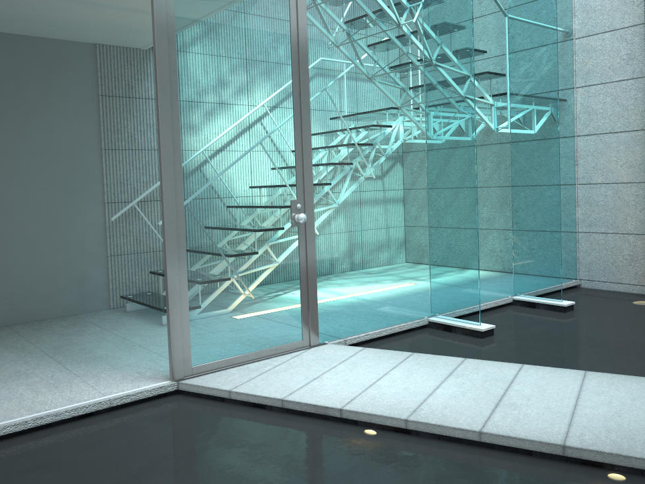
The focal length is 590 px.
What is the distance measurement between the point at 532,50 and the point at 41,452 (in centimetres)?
384

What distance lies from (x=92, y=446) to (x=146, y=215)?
269 cm

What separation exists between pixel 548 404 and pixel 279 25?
7.15 feet

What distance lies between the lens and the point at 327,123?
3266 millimetres

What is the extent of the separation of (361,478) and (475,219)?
202 cm

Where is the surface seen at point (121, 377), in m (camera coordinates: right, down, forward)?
(-0.96, 0.64, 2.86)

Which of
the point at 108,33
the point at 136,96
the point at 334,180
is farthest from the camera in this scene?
the point at 136,96

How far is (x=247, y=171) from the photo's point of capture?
9.71ft

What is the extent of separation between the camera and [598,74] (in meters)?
4.77

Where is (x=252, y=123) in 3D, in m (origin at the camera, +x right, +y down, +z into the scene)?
(-0.35, -0.60, 2.96)

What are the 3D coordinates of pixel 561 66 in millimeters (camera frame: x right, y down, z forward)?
(1944, -1426, 4782)

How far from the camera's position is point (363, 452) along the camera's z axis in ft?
6.90

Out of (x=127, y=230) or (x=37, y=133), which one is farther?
(x=127, y=230)

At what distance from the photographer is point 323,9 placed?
10.5 feet

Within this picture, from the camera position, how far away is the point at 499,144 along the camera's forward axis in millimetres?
4290

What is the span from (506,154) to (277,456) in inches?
120

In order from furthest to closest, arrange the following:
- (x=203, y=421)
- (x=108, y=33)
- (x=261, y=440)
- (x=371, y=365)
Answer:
1. (x=108, y=33)
2. (x=371, y=365)
3. (x=203, y=421)
4. (x=261, y=440)

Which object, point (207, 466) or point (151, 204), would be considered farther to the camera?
point (151, 204)

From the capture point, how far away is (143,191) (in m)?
4.66

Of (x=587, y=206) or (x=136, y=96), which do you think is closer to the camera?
(x=136, y=96)

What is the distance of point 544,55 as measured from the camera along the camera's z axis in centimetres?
410

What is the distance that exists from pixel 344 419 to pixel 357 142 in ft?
5.42

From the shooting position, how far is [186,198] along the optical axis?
2757 mm
